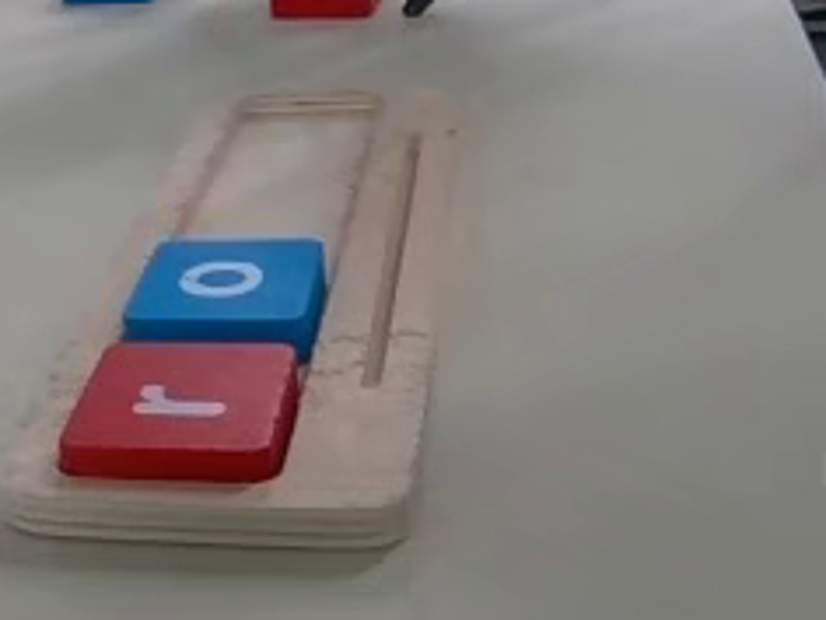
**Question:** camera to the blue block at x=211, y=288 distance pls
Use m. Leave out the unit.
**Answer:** 0.229

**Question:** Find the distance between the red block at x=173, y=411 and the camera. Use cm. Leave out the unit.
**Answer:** 19.9

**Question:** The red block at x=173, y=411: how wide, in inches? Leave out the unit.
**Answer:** 1.3

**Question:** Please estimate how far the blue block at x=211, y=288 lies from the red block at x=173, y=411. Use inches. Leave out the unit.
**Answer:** 1.4

